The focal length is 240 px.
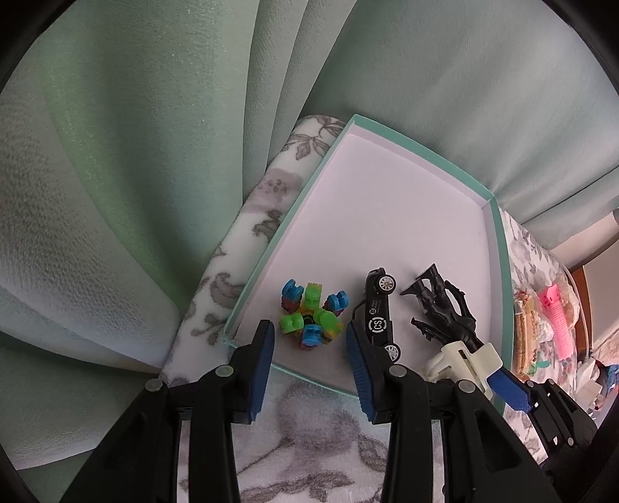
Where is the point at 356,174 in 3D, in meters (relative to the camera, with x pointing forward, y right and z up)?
(0.239, 0.053, 0.099)

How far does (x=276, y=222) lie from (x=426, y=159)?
0.224 m

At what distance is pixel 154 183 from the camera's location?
0.375 feet

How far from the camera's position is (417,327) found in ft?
0.525

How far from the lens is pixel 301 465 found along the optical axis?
0.114m

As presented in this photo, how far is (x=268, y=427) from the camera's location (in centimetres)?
12.4

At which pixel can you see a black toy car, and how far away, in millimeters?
(377, 313), 140 millimeters

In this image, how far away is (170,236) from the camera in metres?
0.163

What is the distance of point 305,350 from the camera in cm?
15.0

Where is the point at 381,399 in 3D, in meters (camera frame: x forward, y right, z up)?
(0.069, 0.025, -0.045)

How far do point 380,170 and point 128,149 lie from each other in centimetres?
24.8

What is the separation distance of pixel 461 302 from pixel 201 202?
21.1 cm

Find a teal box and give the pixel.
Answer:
(426, 151)

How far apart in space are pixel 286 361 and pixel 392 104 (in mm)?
296

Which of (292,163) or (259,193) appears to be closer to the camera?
(259,193)

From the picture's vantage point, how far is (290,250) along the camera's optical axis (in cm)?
18.3

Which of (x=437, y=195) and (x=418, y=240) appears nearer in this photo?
(x=418, y=240)

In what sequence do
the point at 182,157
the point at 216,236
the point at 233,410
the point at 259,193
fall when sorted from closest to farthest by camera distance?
1. the point at 233,410
2. the point at 182,157
3. the point at 216,236
4. the point at 259,193

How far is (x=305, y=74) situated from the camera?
0.156 m

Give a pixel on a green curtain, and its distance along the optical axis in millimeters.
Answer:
(155,155), 97 millimeters
